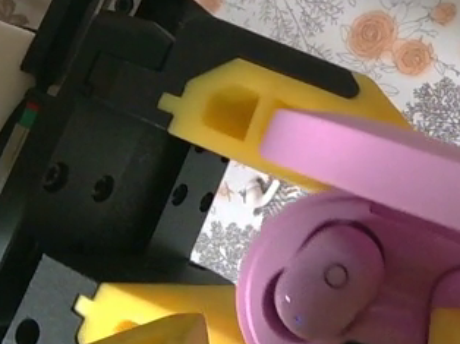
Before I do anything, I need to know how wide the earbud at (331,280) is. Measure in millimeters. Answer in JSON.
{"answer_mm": 15}
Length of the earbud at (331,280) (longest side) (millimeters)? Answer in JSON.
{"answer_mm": 21}
